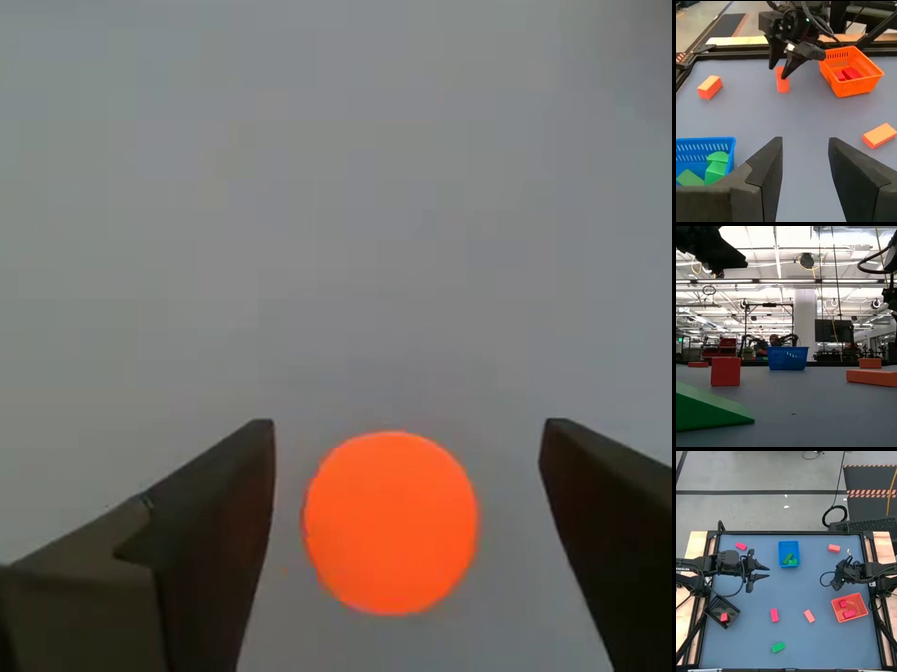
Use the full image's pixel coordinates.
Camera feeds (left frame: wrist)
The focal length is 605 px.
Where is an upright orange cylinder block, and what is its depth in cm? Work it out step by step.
Location: (390, 519)
Endpoints: (390, 432), (390, 615)
Size in pixels = 615 − 432 = 183 px
Physical size ≈ 2.8 cm
Distance = focal length × physical size ÷ size in pixels = 605 × 2.8 ÷ 183 = 9.3 cm
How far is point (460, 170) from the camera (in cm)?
17.1
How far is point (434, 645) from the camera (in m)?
0.147
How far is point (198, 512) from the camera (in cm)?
6.9
